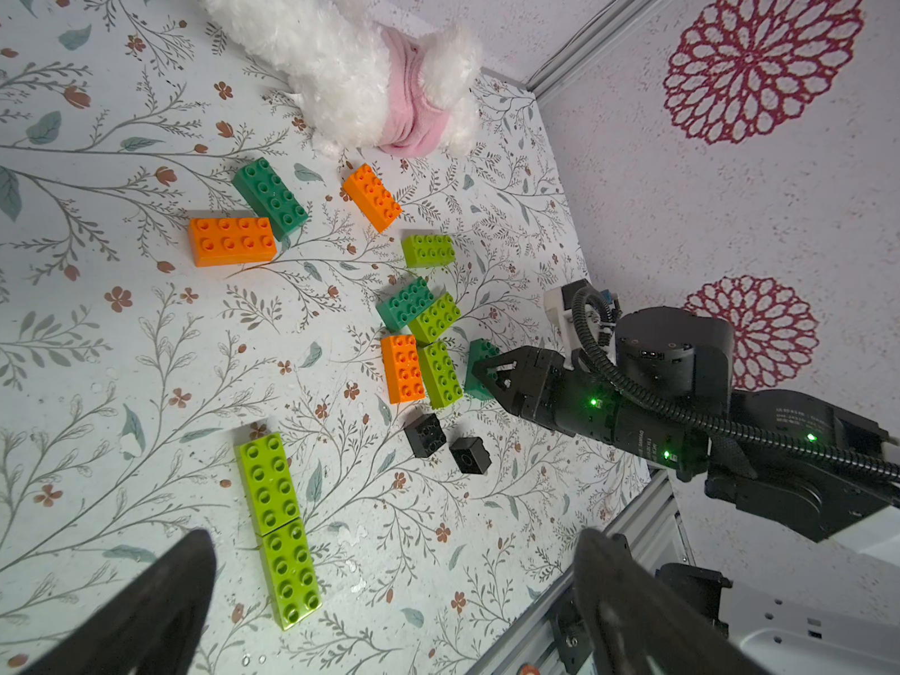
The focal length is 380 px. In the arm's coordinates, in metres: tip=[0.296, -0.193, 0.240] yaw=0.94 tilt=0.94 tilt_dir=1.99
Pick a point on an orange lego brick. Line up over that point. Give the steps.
Orange lego brick: at (225, 240)
Where the gripper would land: (219, 491)
Offset right in the image ~ -0.024 m
Offset up in the image ~ 0.178 m
Image right, in the arm's axes = (cos(yaw), sin(yaw)) = (cos(0.94), sin(0.94)) = (0.590, 0.808)
Image up, in the arm's axes = (-sin(yaw), cos(yaw)) = (-0.808, 0.590)
Move = offset right * image right + offset up * image up = -0.024 * (0.590, 0.808) + 0.178 * (-0.808, 0.590) = (-0.158, 0.086) m
Goal = tip + move = (0.296, -0.193) + (-0.158, 0.086) = (0.138, -0.107) m
Length of the move = sqrt((-0.158)**2 + 0.086**2) = 0.180 m
Lined up already (within 0.02 m)? 0.180 >= 0.02, so no
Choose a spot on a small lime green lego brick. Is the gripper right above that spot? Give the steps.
Small lime green lego brick: at (428, 249)
Where the gripper would land: (219, 491)
Offset right in the image ~ 0.188 m
Offset up in the image ~ 0.240 m
Image right, in the arm's axes = (cos(yaw), sin(yaw)) = (cos(0.94), sin(0.94)) = (0.590, 0.808)
Image up, in the arm's axes = (-sin(yaw), cos(yaw)) = (-0.808, 0.590)
Move = offset right * image right + offset up * image up = 0.188 * (0.590, 0.808) + 0.240 * (-0.808, 0.590) = (-0.083, 0.294) m
Goal = tip + move = (0.296, -0.193) + (-0.083, 0.294) = (0.213, 0.101) m
Length of the move = sqrt((-0.083)**2 + 0.294**2) = 0.305 m
Lined up (within 0.02 m)? 0.305 >= 0.02, so no
